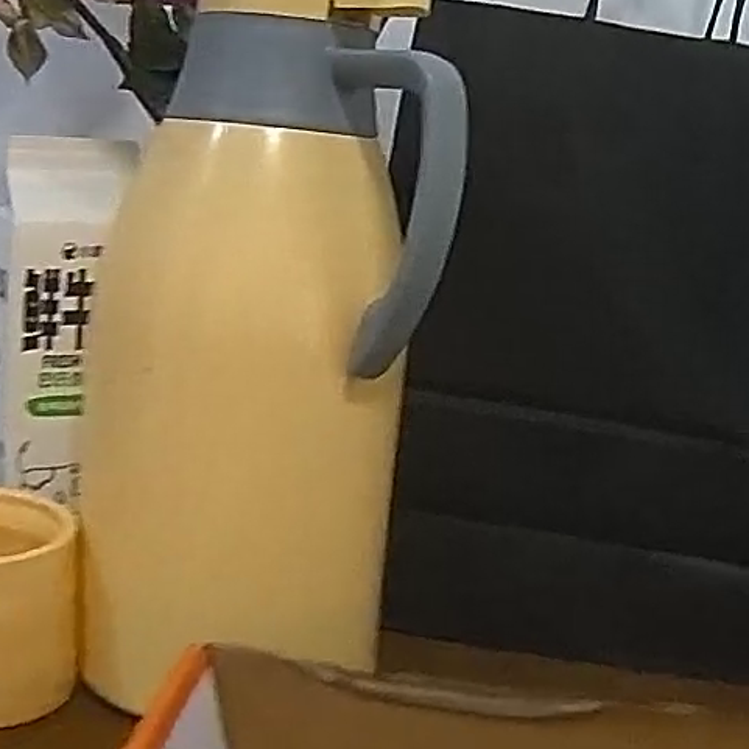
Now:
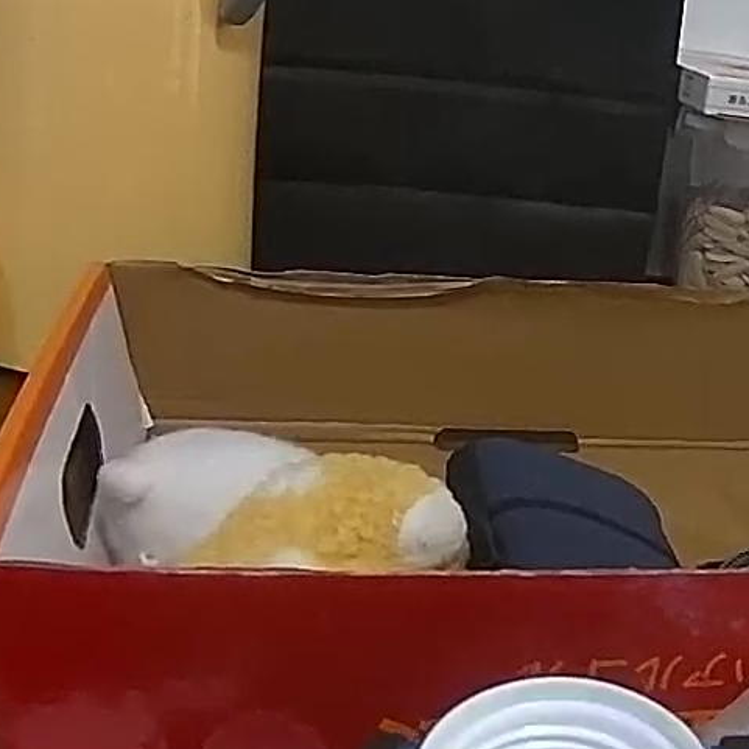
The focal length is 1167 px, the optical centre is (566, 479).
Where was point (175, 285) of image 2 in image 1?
[277, 677]
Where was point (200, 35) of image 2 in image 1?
[329, 389]
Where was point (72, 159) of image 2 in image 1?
[186, 505]
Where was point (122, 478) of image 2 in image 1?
out of view
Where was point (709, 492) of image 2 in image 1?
out of view
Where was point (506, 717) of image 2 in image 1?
out of view
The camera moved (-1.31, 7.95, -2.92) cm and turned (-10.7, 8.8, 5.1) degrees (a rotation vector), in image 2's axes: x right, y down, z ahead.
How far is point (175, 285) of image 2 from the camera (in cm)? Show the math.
Match in image 1: (277, 677)
Lens distortion: too large to triangulate
Depth by eye ≈ 41.3 cm
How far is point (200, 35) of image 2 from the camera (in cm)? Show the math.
Match in image 1: (329, 389)
Lens distortion: too large to triangulate
Depth by eye ≈ 44.6 cm
